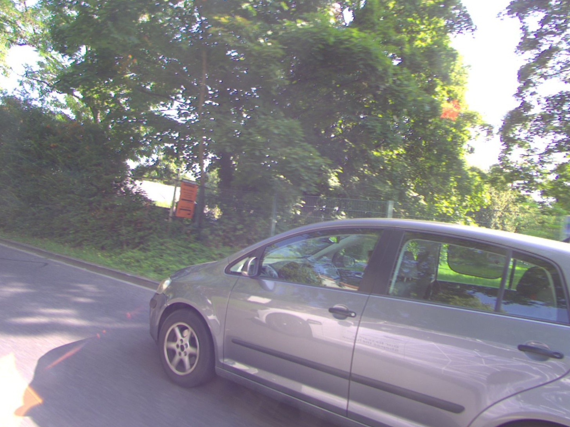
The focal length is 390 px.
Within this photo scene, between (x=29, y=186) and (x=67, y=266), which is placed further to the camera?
(x=29, y=186)

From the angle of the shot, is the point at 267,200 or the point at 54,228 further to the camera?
the point at 54,228

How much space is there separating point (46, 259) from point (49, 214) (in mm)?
1898

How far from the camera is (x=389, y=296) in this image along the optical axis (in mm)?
3846

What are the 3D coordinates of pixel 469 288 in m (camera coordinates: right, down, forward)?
(1.49, 0.58, 3.10)

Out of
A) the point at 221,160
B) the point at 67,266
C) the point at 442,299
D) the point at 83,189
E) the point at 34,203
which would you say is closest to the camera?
the point at 442,299

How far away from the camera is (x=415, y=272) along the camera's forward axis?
2659 millimetres

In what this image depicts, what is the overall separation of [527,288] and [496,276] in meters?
0.24

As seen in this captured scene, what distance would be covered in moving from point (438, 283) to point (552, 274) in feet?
1.90

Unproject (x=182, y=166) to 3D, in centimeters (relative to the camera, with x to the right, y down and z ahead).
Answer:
(-331, -147, 1252)

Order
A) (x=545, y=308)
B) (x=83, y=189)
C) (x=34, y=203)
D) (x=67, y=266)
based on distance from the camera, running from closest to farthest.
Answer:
(x=545, y=308) → (x=67, y=266) → (x=83, y=189) → (x=34, y=203)

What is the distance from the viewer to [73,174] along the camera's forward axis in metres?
9.80

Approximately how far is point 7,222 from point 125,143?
4.13 m

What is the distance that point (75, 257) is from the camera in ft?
28.9

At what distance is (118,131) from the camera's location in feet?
31.1

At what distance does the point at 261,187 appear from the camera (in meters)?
9.02

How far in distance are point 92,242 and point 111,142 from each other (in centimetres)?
260

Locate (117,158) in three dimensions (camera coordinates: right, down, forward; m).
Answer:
(-4.41, -1.39, 10.19)

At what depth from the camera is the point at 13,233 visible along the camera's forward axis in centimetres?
1105

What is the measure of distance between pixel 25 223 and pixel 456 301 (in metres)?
11.9

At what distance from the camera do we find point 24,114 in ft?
37.0

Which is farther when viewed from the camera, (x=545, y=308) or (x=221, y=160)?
(x=221, y=160)

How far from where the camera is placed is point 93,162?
9559 mm
